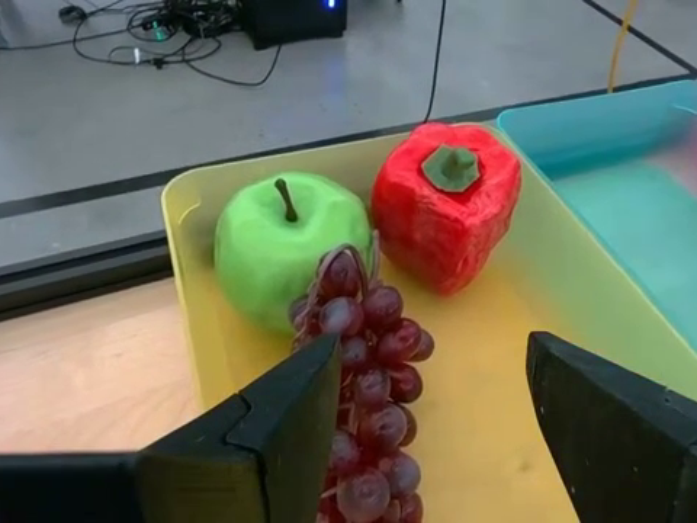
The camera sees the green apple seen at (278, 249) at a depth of 8 in.
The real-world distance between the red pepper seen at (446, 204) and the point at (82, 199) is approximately 60 in.
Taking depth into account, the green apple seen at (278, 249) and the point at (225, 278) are 1 in apart.
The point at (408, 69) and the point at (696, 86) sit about 74 in from each other.
